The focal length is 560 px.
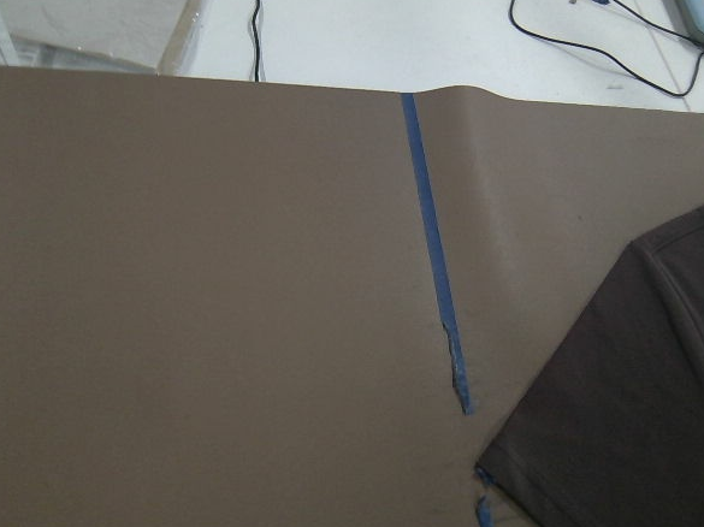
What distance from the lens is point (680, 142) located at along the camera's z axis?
47.5 centimetres

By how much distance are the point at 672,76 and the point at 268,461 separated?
27.14 inches

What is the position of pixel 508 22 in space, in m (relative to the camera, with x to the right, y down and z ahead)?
(0.190, -0.294, 0.686)

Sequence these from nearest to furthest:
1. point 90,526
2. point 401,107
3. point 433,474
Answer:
point 90,526 → point 433,474 → point 401,107

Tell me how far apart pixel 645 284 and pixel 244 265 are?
277 millimetres

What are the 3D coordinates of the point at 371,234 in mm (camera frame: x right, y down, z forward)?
(13, -19, 371)

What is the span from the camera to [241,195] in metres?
0.367

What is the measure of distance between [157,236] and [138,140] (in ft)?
0.246

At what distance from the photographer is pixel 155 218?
347 millimetres

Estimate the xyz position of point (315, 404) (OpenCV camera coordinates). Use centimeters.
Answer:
(-2.0, 7.9, 31.0)

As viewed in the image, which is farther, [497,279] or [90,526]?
[497,279]

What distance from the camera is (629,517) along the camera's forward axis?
1.022 feet

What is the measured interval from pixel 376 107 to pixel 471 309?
6.82 inches

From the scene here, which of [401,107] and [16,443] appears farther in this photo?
[401,107]

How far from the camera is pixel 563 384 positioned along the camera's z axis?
0.344 m

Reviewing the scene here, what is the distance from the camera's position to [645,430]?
33.9cm

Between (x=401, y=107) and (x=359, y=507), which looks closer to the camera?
(x=359, y=507)

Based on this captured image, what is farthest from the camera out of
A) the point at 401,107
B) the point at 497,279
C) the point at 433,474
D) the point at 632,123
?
the point at 632,123

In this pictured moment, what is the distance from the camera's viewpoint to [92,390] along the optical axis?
0.292 metres

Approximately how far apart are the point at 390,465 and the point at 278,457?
6.1 centimetres

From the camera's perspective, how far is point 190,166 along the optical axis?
1.213 feet

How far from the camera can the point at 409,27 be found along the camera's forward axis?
643 millimetres

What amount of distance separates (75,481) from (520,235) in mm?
309
